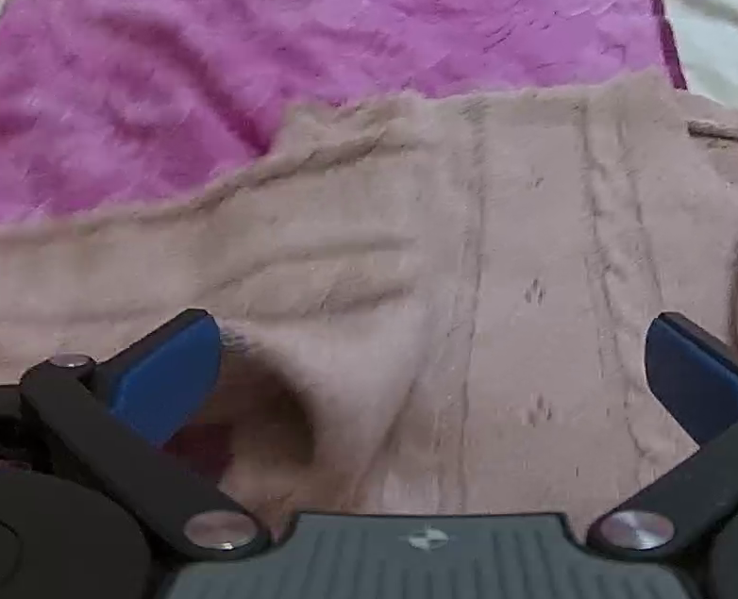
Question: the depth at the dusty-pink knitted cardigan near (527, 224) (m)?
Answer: 0.258 m

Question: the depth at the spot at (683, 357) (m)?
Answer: 0.117 m

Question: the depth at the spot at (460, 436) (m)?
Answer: 0.204 m

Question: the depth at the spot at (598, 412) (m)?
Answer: 0.208 m

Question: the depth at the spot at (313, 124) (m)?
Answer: 0.284 m

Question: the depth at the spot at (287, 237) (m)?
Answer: 0.227 m

